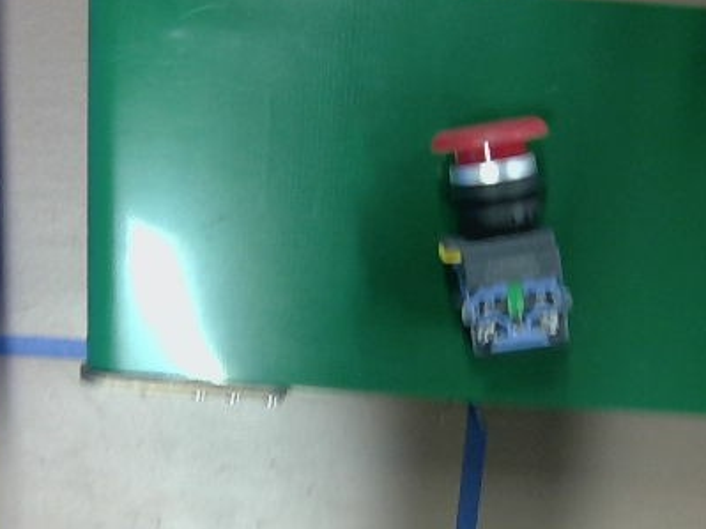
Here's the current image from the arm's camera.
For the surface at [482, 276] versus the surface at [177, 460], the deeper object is the surface at [177, 460].
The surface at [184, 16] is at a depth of 30 centimeters.
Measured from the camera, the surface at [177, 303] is 31 centimeters away.
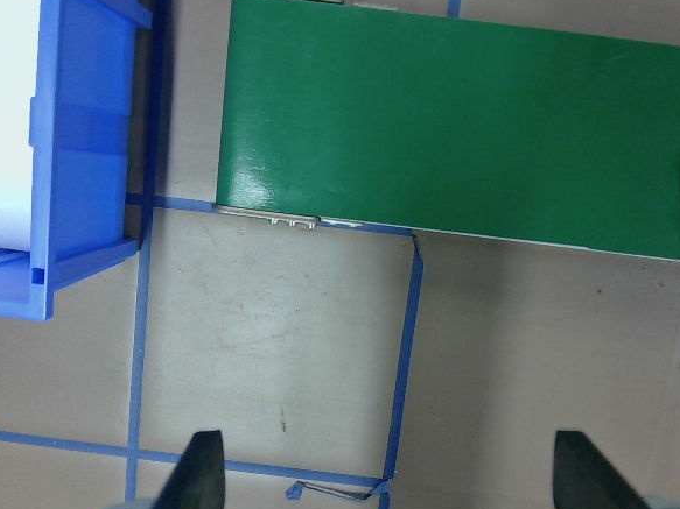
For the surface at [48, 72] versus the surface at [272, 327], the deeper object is the surface at [272, 327].
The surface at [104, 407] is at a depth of 51 centimeters.
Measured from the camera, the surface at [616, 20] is 43 centimeters away.
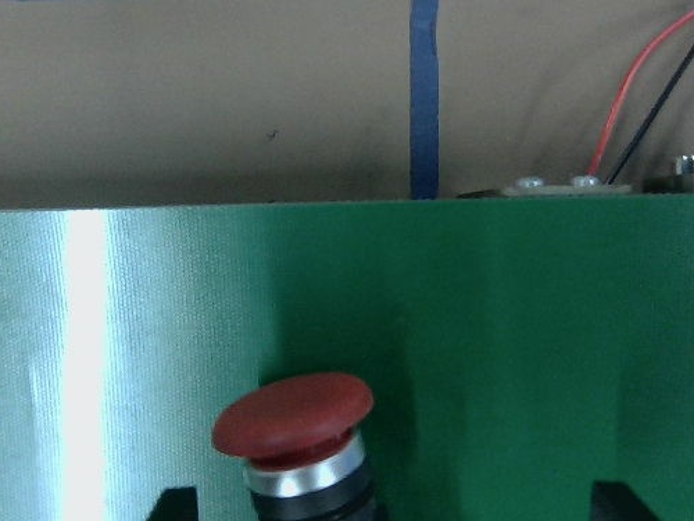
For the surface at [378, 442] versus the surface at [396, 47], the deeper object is the surface at [396, 47].
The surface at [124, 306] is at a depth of 17 centimeters.
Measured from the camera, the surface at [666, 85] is 23 centimeters away.
